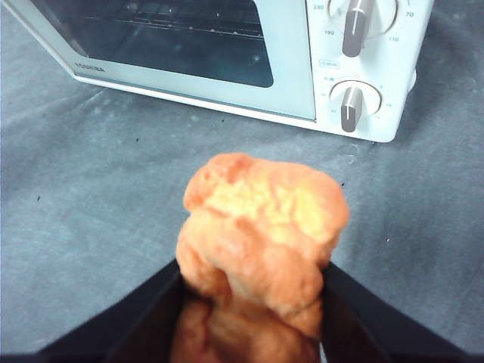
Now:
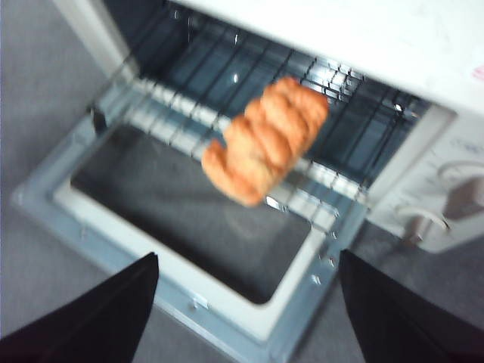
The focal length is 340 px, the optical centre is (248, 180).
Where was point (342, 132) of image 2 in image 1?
hidden
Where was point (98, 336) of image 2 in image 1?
on the gripper
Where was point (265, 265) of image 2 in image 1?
hidden
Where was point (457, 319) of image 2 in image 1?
on the gripper
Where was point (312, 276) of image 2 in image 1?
hidden
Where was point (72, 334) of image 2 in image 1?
on the gripper
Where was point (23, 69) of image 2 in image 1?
out of view
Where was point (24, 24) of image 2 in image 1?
out of view
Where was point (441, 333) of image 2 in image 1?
on the gripper
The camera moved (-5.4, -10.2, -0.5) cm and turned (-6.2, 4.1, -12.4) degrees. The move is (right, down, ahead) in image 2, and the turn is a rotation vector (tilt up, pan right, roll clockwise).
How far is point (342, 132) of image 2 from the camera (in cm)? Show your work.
In image 1: hidden, so can't triangulate
Depth: about 36.4 cm
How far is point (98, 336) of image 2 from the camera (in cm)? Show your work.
In image 1: it moves with the camera, so can't triangulate
Depth: about 8.3 cm
